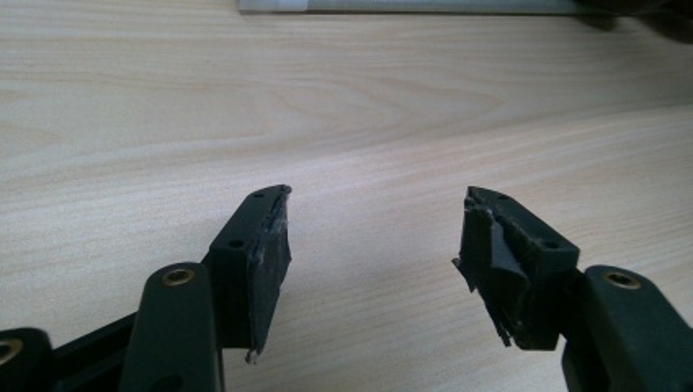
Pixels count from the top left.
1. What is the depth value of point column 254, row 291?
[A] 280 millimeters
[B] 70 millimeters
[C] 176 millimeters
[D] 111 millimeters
[B]
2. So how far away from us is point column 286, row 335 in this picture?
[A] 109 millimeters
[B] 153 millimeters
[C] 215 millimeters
[A]
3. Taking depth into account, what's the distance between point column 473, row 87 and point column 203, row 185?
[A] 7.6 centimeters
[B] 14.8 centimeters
[B]
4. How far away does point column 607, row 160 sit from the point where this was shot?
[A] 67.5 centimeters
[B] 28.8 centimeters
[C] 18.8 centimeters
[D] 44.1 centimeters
[C]
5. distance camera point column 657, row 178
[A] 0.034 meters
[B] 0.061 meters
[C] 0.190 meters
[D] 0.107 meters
[C]
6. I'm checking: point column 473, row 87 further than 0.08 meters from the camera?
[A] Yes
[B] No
[A]
